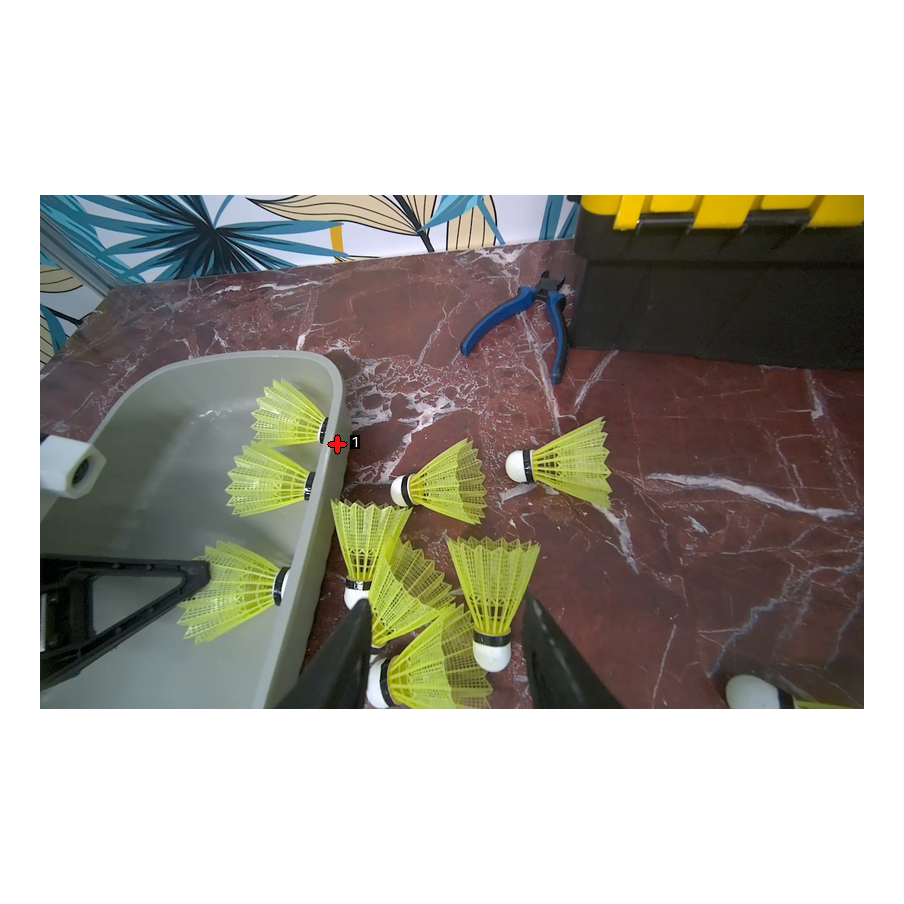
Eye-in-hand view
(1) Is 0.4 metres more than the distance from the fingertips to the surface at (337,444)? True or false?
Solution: true
